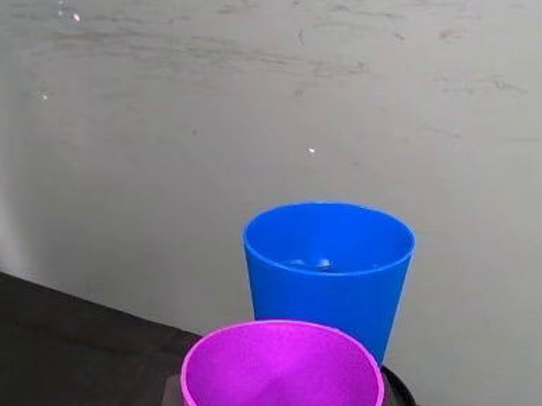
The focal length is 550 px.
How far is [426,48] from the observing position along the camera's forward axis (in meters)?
0.551

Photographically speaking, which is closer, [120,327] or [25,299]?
[120,327]

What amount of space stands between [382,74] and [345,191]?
14.4 centimetres

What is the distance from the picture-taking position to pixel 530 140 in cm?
55.1

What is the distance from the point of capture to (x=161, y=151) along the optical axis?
2.426ft

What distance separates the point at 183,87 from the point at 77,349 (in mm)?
376

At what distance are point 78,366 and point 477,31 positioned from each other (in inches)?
17.92

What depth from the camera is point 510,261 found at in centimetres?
61.2

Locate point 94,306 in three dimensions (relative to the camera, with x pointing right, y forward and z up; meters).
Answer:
(-0.149, 0.452, -0.087)

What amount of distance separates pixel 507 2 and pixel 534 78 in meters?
0.075

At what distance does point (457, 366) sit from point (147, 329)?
1.467 feet

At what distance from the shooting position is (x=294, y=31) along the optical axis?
0.596 m

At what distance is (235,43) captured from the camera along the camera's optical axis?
628 millimetres

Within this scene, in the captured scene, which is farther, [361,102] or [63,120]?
[63,120]

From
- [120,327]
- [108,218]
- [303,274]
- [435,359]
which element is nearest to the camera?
[303,274]

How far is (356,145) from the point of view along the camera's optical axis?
623mm

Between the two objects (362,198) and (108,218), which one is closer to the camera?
(362,198)

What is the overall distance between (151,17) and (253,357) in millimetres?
583

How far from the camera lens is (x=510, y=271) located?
0.617 m

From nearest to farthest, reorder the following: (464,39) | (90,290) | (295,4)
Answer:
(464,39), (295,4), (90,290)

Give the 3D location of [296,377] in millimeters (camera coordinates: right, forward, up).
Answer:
(7, 158, -50)

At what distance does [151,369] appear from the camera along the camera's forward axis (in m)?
0.386

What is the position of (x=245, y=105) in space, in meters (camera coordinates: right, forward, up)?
(-0.031, 0.658, 0.116)
